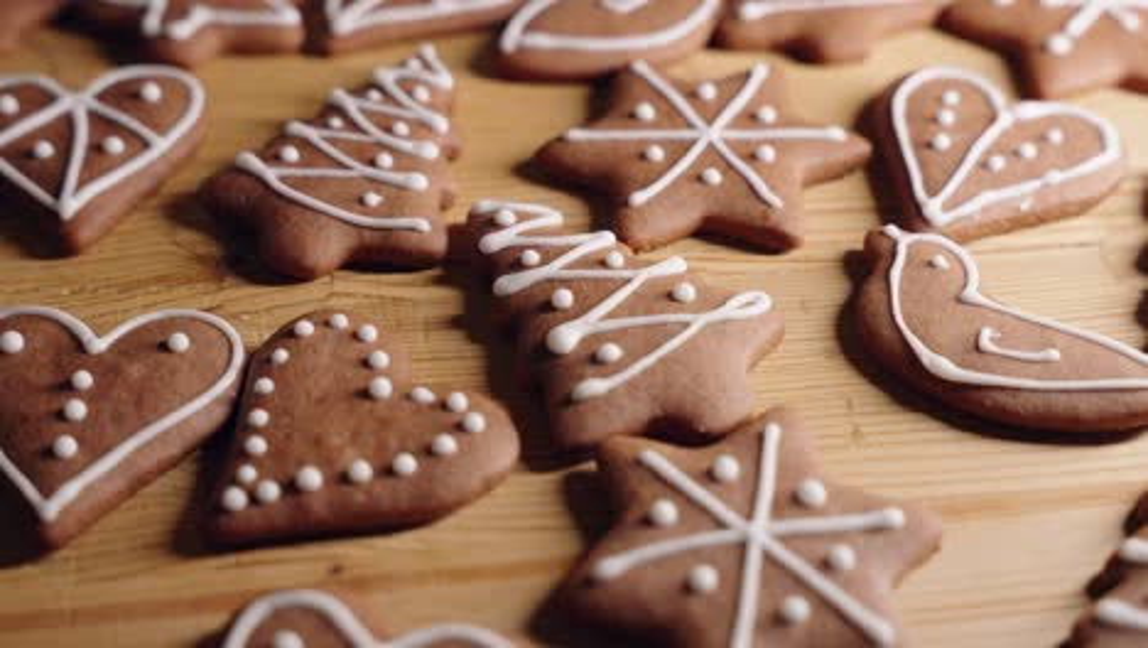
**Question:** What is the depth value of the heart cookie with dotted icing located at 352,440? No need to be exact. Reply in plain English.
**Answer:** Maybe 41 cm.

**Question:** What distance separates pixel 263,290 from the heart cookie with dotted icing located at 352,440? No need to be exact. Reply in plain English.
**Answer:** Somewhere around 5 cm.

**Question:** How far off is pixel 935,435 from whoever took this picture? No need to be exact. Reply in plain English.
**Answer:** Maybe 42 cm.

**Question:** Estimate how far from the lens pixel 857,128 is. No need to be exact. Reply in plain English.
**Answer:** Maybe 48 cm.

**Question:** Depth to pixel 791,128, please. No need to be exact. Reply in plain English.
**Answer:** I'd say 47 cm.

